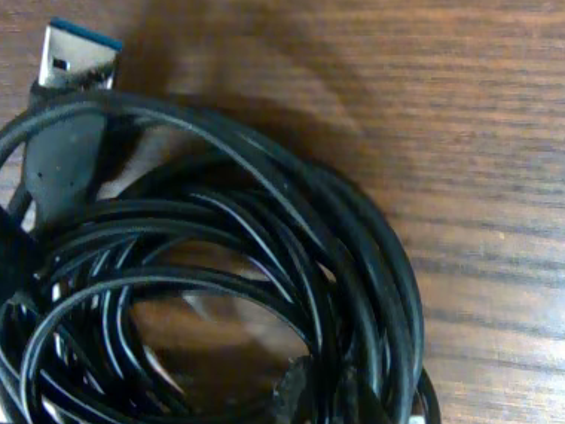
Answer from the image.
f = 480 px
Quick check: how far is pixel (491, 12) from pixel (457, 314)? (in cm)

6.1 cm

Quick check: how far is pixel (189, 103) from pixel (180, 345)? (in cm)

6.0 cm

Quick check: how far is pixel (195, 207) from pixel (156, 57)? (in cm)

3.3 cm

